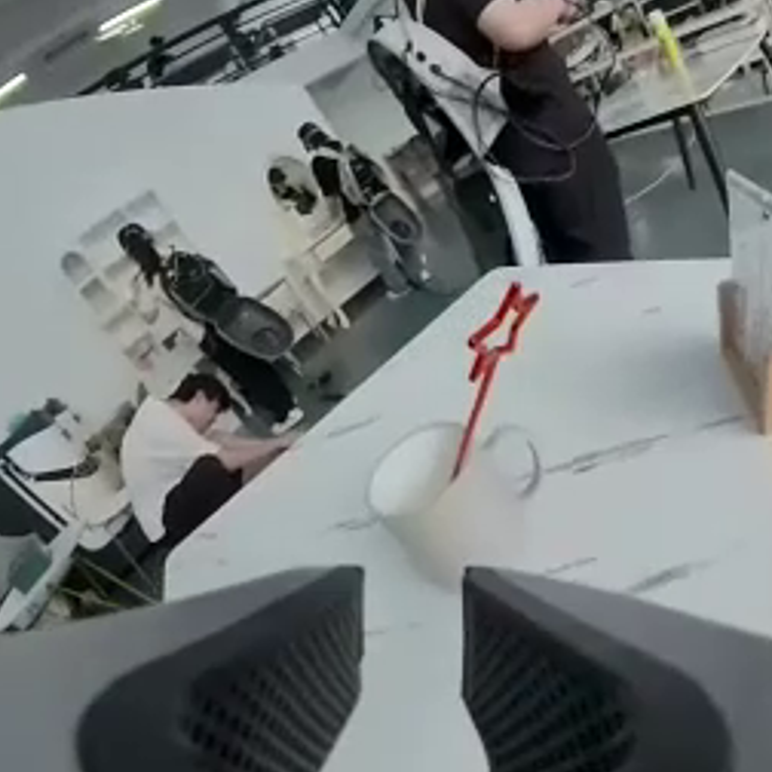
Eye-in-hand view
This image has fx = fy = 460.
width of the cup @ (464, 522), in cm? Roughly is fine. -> 11 cm
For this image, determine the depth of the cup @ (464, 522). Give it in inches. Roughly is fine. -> 11 in
